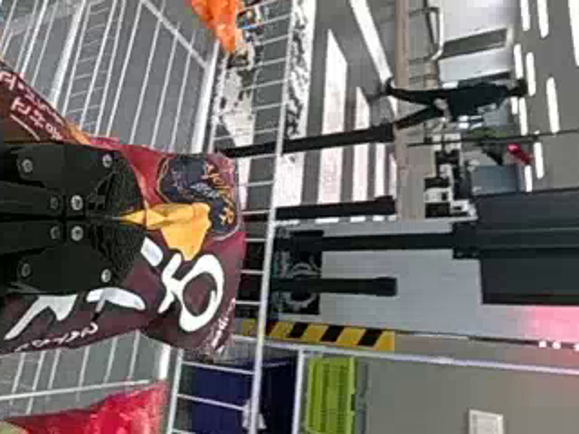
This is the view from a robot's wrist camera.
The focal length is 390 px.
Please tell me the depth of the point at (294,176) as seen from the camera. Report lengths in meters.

It's about 2.80m away.

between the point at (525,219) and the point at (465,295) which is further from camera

Looks like the point at (465,295).

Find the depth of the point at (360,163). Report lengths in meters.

Maybe 4.43m.

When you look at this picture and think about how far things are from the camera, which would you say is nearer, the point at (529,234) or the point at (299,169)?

I'd say the point at (529,234).

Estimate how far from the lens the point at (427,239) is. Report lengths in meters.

The depth is 1.17m.

